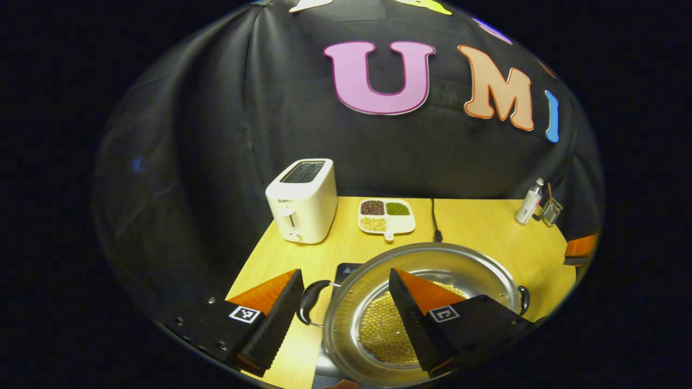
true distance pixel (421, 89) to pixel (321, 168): 414 millimeters
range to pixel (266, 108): 488 millimeters
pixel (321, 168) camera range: 454 millimeters
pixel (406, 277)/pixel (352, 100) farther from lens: Pixel (352, 100)
